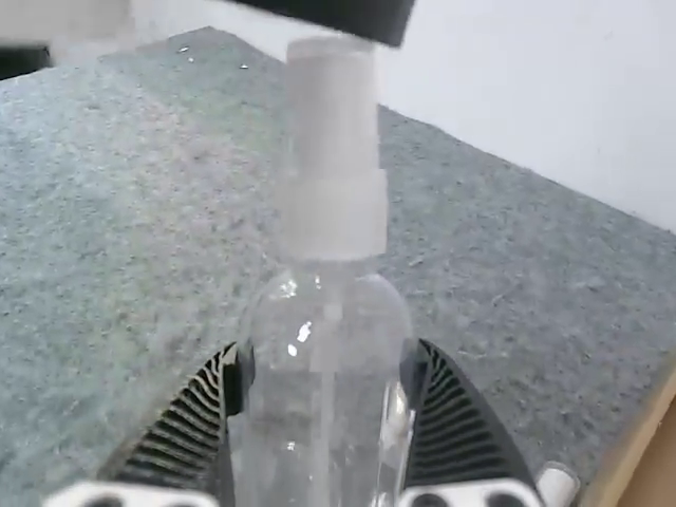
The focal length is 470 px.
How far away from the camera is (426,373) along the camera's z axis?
116 millimetres

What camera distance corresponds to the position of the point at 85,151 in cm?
41.4

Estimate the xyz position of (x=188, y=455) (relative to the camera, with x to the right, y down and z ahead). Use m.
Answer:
(-0.029, 0.037, 0.088)

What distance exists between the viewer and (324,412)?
12.0 centimetres

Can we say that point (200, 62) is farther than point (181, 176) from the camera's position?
Yes

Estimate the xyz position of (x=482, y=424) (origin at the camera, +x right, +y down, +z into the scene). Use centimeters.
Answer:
(2.7, 3.4, 9.6)

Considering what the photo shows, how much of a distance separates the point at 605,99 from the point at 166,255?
0.374 meters

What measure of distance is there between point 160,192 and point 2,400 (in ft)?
0.610

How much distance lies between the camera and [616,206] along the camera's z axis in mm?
442

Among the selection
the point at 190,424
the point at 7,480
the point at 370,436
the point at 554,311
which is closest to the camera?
the point at 190,424

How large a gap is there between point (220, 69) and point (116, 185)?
222 mm

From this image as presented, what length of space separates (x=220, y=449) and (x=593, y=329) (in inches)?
12.38

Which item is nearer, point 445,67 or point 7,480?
point 7,480

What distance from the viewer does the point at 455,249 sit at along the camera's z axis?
1.266 ft

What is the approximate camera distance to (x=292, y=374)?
0.117 m

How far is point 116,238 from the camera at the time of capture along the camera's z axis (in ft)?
1.119

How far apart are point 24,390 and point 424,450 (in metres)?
0.251

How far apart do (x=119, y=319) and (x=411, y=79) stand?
37.0 cm

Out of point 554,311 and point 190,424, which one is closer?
point 190,424

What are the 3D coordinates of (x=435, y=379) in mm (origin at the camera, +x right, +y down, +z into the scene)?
(21, 29, 111)

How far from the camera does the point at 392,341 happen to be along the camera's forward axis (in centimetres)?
11.9

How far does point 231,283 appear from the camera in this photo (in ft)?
1.046

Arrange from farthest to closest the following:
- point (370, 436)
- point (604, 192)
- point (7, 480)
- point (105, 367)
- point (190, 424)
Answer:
point (604, 192)
point (105, 367)
point (7, 480)
point (370, 436)
point (190, 424)
